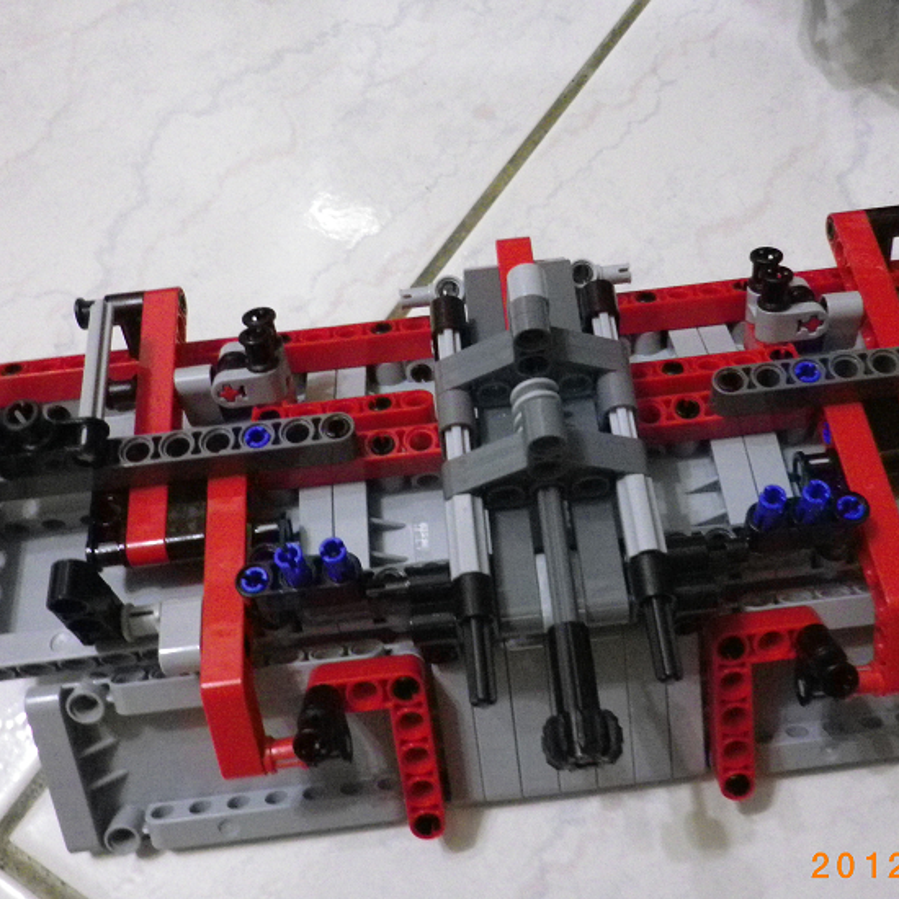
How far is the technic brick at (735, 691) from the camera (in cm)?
21.6
